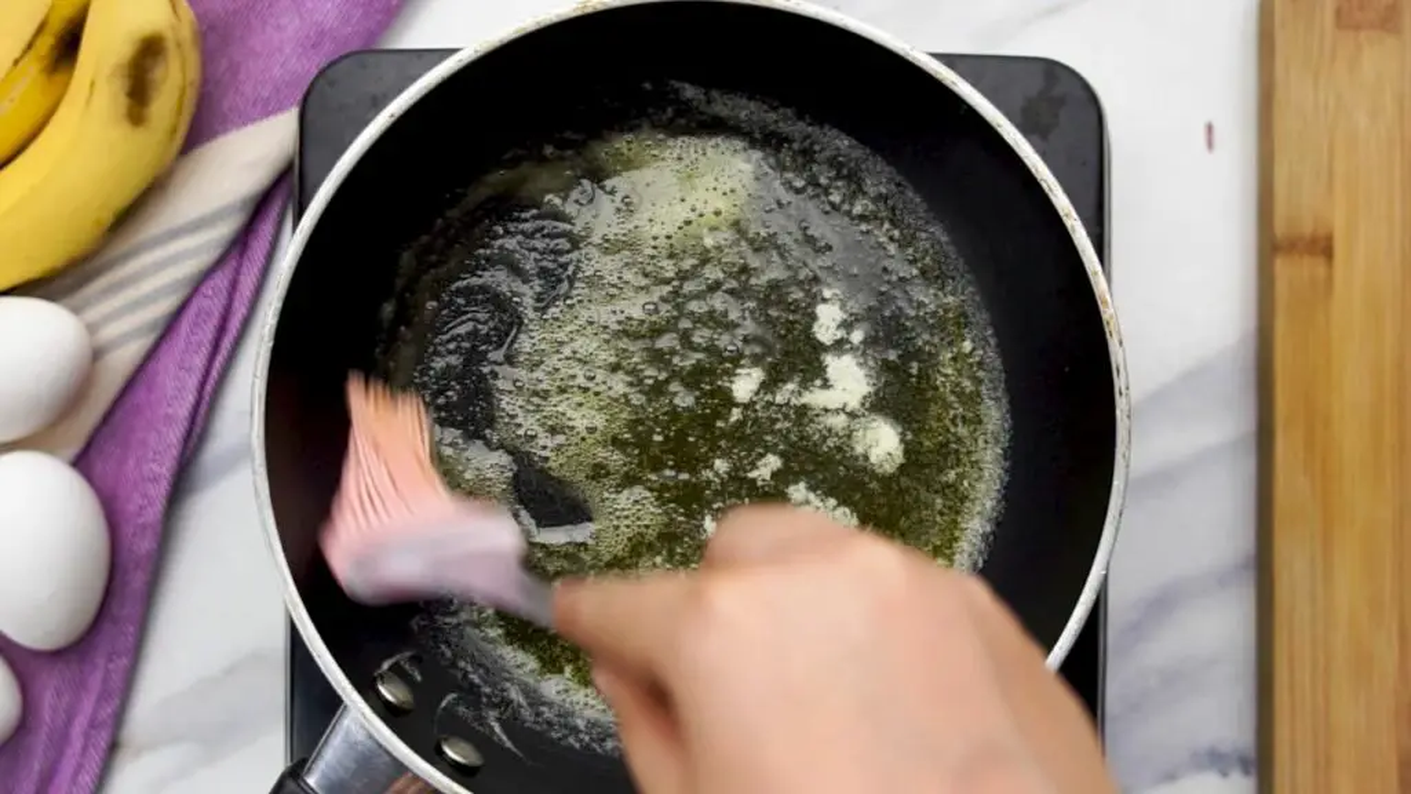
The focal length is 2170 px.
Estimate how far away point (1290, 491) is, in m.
0.714
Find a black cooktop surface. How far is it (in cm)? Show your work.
Pixel: (999, 77)
Opposite edges: (299, 208), (1107, 190)
Size in the image = √((1107 − 299)² + (208 − 190)²) = 808 px
Actual size ≈ 26.0 cm
Distance = focal length × actual size / size in the image = 2170 × 26.0 / 808 = 69.8 cm
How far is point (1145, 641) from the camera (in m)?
0.734
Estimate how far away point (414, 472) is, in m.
0.674
